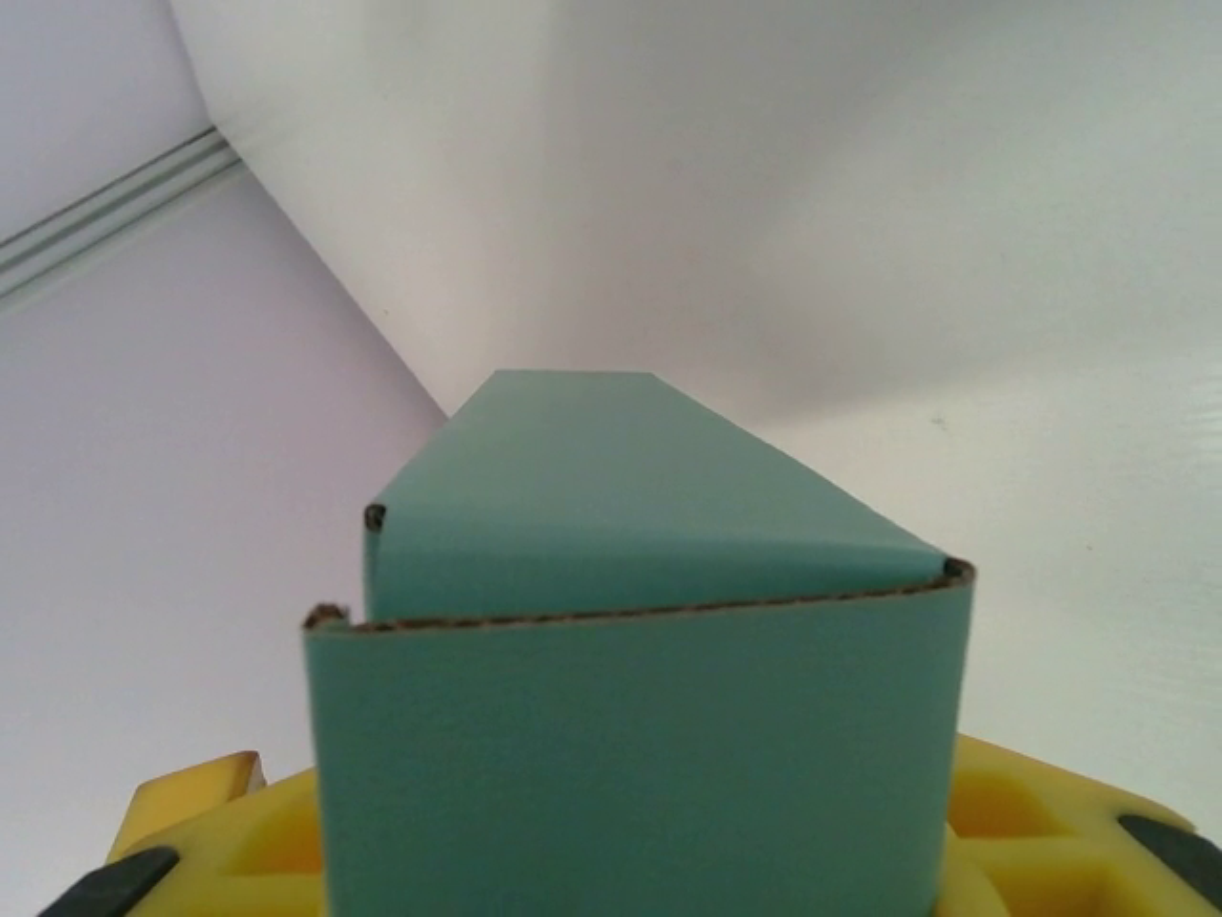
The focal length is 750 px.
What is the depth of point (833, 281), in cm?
19.9
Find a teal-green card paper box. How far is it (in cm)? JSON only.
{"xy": [646, 677], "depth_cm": 4.9}
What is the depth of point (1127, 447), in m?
0.16
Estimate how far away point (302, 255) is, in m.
0.72
